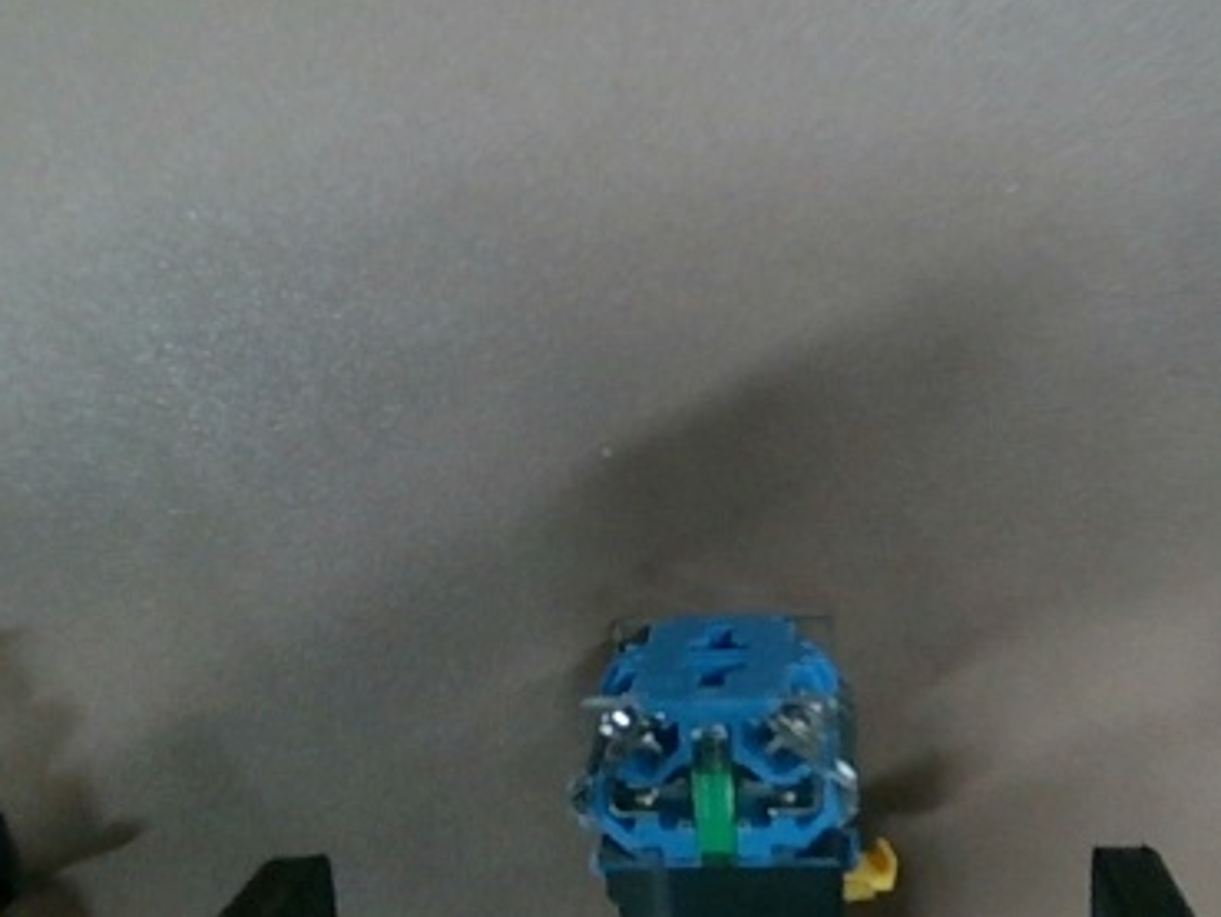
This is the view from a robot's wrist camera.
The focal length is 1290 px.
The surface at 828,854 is 2.8 cm above the tabletop.
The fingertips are 3.2 cm off the tabletop.
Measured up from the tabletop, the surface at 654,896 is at 2.8 cm.
